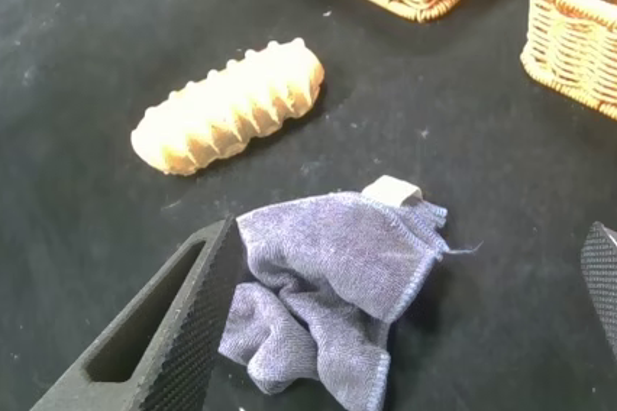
width of the roll (millimetres): 60
larger camera distance the roll or the towel: roll
the roll length (millimetres): 145
